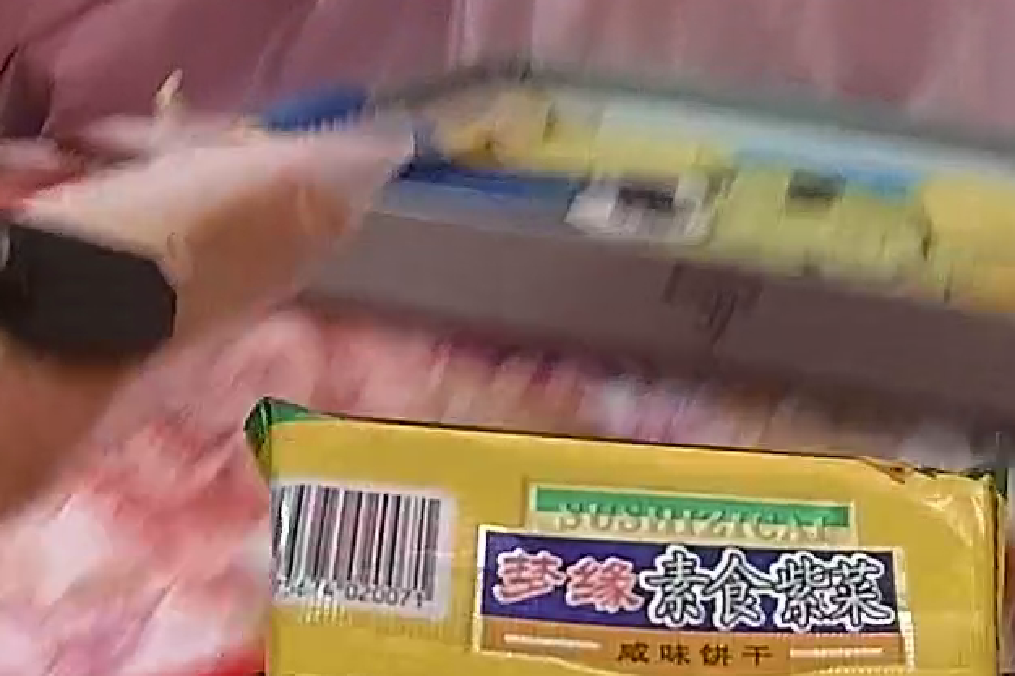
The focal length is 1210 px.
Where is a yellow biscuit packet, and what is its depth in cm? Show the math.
Location: (633, 637)
Endpoints: (268, 619), (1000, 642)
Size in pixels = sqrt((1000 - 268)^2 + (642 - 619)^2) = 732 px
Actual size ≈ 7.8 cm
Distance from the camera = focal length * actual size / size in pixels = 1210 * 7.8 / 732 = 12.9 cm
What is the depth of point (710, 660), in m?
0.122
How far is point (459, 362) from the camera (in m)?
0.333
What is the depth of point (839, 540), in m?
0.127
